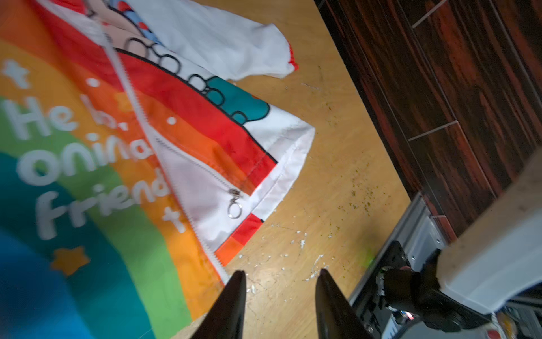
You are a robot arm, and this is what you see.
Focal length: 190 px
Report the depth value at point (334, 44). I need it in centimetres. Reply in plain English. Seen from the camera, point (334, 44) lies at a depth of 51.9 cm.
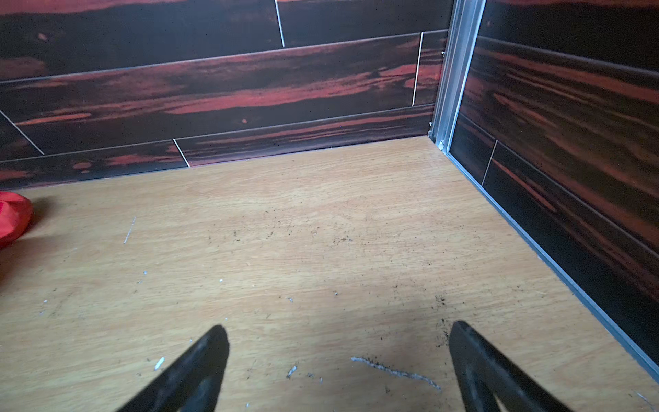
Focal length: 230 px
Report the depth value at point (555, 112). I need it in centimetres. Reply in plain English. Seen from the camera, point (555, 112) lies at a depth of 25.2 cm.
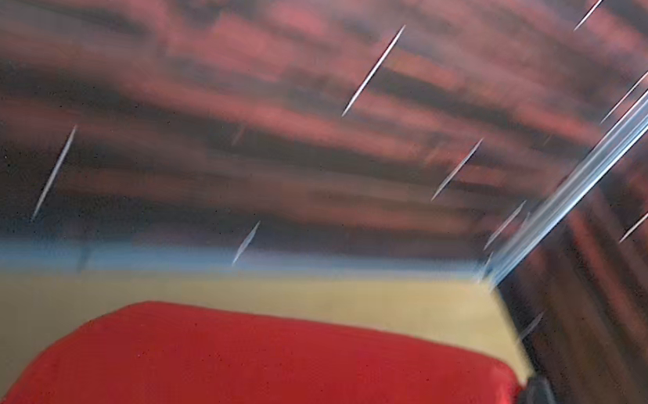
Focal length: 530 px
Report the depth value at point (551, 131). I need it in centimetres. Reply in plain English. Seen from the camera, point (551, 131) lies at a depth of 77.4 cm.
